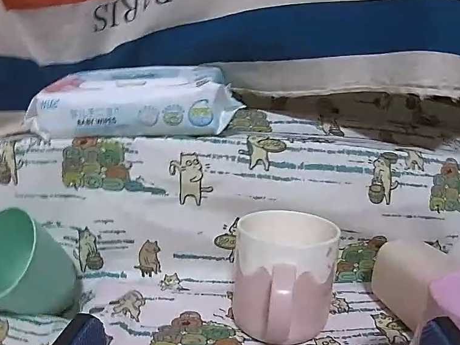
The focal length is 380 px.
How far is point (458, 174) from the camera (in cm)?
39.5
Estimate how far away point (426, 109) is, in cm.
53.8
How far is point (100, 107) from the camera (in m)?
0.321
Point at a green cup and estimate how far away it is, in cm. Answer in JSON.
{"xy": [26, 287], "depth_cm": 26.1}
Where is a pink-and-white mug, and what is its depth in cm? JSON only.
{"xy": [284, 252], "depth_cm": 26.1}
